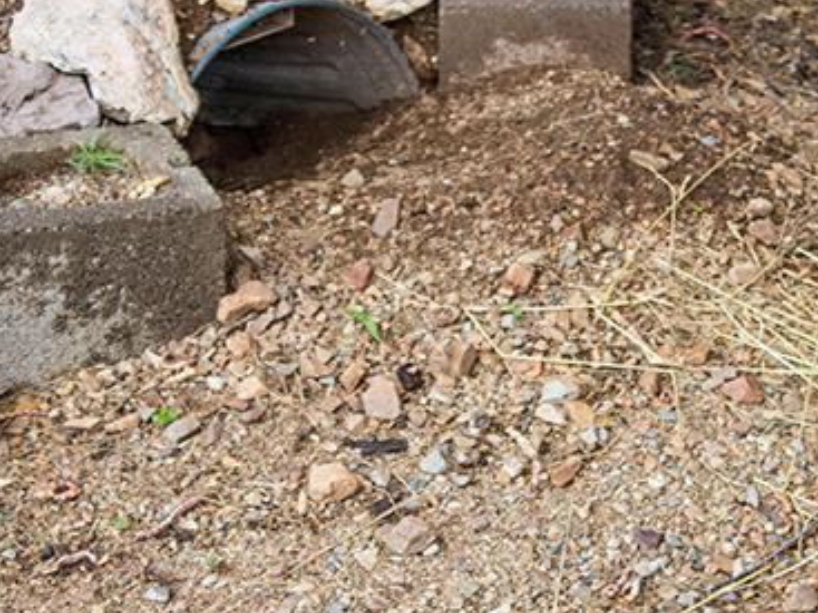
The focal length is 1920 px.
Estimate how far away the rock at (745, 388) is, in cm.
449.6
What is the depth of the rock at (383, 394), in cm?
446.9
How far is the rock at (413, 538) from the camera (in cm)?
410.0
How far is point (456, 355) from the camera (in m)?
4.566
